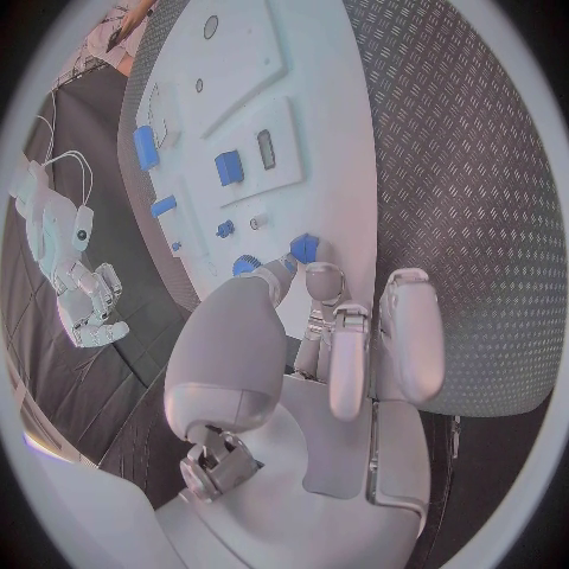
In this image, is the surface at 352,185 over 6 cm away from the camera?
Yes

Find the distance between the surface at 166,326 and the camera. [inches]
Roughly 28.9 in.

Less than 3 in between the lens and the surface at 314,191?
No

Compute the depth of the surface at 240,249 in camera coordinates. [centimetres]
17.5 cm, roughly.

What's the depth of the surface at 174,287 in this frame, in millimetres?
Its depth is about 399 mm.

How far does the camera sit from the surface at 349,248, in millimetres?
It's roughly 117 mm from the lens.

